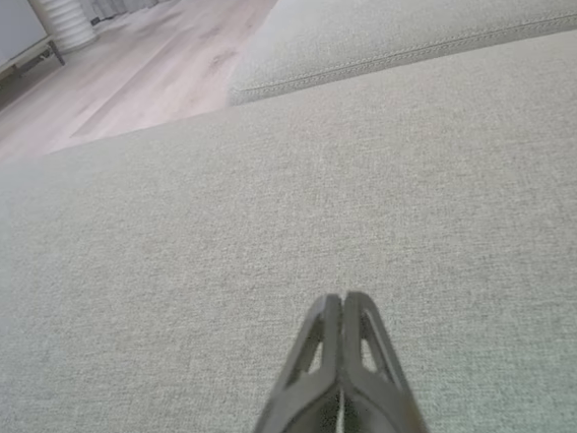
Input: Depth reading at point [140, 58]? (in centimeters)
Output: 258.4 cm
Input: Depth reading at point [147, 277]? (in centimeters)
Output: 26.7 cm
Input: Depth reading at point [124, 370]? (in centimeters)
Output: 22.3 cm
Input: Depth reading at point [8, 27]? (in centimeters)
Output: 271.8 cm
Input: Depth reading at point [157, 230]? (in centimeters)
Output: 30.2 cm
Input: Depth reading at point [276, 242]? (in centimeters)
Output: 25.4 cm
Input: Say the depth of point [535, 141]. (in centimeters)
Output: 25.5 cm
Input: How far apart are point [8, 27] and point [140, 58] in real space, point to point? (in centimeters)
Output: 72.1 cm
